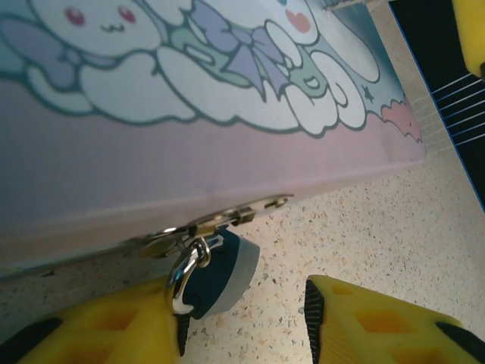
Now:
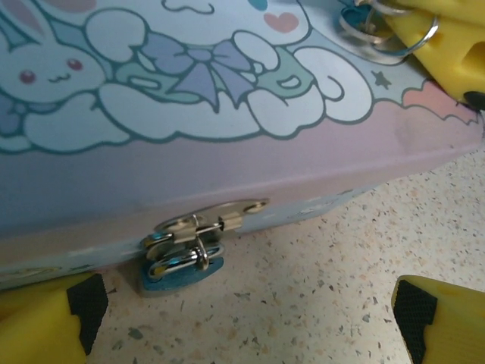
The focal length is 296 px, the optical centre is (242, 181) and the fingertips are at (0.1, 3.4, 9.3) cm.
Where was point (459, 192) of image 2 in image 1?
[372, 205]
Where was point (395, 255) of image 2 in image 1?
[325, 254]
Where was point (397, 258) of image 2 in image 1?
[326, 257]
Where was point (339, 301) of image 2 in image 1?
[280, 294]
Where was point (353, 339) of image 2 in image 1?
[290, 329]
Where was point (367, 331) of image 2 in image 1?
[302, 322]
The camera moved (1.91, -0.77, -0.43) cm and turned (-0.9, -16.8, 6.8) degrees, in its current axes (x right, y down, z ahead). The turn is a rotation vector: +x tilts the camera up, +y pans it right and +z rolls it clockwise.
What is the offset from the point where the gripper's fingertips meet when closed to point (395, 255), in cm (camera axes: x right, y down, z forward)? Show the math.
Match in image 1: (325, 254)
Lens distortion: small
With the camera's turn undone = (325, 254) rotated by (0.9, 16.8, -6.8) degrees = (439, 242)
Shift in x = 439 - 395 = 44 px
Pixels from centre = 439 - 242 = 197 px
Depth = (focal length * move right - pixels from centre * move ahead) / shift = (296 * 1.91 - 197 * (-0.43)) / 44 = (565.36 - (-84.71)) / 44 = 650.07 / 44 = 14.8 cm
Right of the camera = (x - centre x) * depth / focal length = (395 - 242) * 14.8 / 296 = 7.7 cm
Down from the camera = (y - centre y) * depth / focal length = (255 - 181) * 14.8 / 296 = 3.7 cm
From the fingertips = (right, down, depth) - fingertips = (7.7, 3.7, 14.8) - (0.1, 3.4, 9.3) = (7.6, 0.3, 5.5) cm
Is that point where the fingertips would close? no
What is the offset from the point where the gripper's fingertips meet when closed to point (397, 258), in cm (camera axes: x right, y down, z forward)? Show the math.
Match in image 1: (326, 257)
Lens distortion: small
With the camera's turn undone = (326, 257) rotated by (0.9, 16.8, -6.8) degrees = (441, 245)
Shift in x = 441 - 397 = 44 px
Pixels from centre = 441 - 242 = 199 px
Depth = (focal length * move right - pixels from centre * move ahead) / shift = (296 * 1.91 - 199 * (-0.43)) / 44 = (565.36 - (-85.57)) / 44 = 650.93 / 44 = 14.8 cm
Right of the camera = (x - centre x) * depth / focal length = (397 - 242) * 14.8 / 296 = 7.8 cm
Down from the camera = (y - centre y) * depth / focal length = (258 - 181) * 14.8 / 296 = 3.9 cm
From the fingertips = (right, down, depth) - fingertips = (7.8, 3.9, 14.8) - (0.1, 3.4, 9.3) = (7.7, 0.5, 5.5) cm
Is that point where the fingertips would close? no
